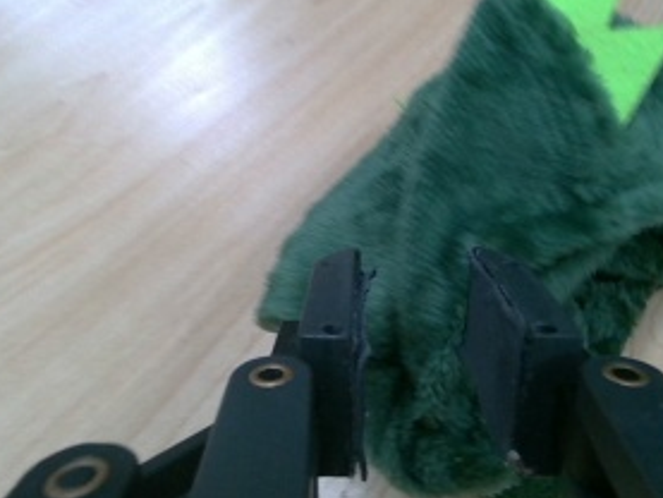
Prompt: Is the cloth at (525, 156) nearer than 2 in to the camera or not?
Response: no

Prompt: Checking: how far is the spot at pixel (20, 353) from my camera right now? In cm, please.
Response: Its depth is about 18.9 cm.

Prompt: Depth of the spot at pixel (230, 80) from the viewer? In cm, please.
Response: The depth is 26.4 cm.

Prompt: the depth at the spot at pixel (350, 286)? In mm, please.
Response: It's about 88 mm away.

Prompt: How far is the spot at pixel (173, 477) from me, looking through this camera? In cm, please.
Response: I'd estimate 6.5 cm.

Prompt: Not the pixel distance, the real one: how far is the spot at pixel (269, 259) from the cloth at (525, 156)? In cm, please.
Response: 11.2 cm or so.

